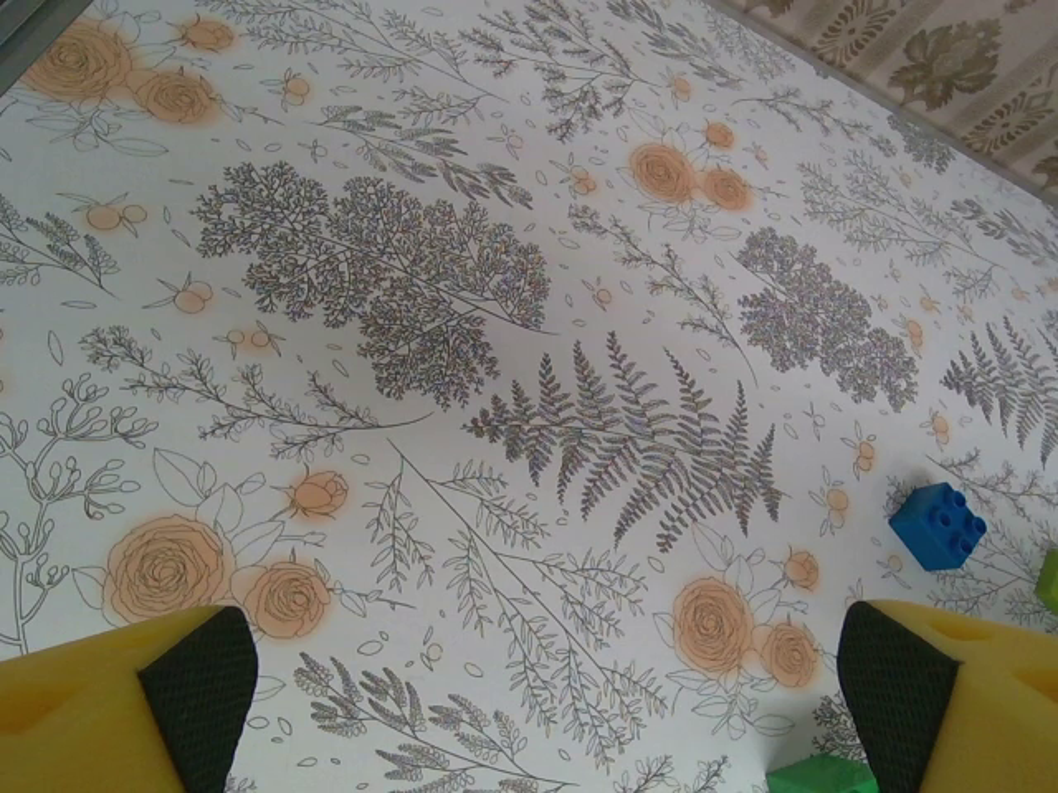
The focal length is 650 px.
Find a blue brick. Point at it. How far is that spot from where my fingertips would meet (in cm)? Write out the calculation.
Where the fingertips would meet: pixel (547, 633), depth ~ 9.4 cm
Blue brick: pixel (938, 526), depth ~ 31.5 cm
Forward = object depth - fingertip depth = 31.5 - 9.4 = 22.1 cm
Right of the fingertips ~ 19.7 cm
Down from the fingertips ~ 2.9 cm
Distance = sqrt(forward**2 + right**2 + down**2) = sqrt(22.1**2 + 19.7**2 + 2.9**2) = 29.7 cm
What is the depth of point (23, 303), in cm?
23.5
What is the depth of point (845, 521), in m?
0.321
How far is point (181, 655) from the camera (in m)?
0.076
